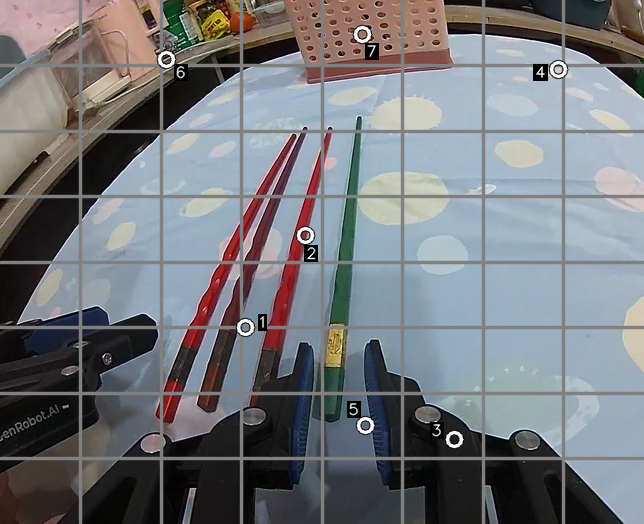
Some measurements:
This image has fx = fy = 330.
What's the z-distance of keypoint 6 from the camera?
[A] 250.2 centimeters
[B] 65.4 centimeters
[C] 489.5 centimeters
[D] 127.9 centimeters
B

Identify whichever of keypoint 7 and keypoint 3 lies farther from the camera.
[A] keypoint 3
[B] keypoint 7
B

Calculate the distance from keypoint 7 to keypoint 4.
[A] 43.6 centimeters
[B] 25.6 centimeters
B

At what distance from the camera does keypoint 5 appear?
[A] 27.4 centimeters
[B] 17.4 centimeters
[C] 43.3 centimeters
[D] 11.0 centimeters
D

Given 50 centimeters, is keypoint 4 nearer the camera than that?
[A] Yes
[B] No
A

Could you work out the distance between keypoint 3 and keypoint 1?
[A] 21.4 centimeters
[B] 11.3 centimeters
B

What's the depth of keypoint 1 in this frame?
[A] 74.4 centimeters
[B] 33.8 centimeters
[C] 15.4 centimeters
C

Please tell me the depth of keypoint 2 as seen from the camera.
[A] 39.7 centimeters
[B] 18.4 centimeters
B

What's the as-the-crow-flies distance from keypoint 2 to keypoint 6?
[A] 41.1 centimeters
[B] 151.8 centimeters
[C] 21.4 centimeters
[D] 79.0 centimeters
D

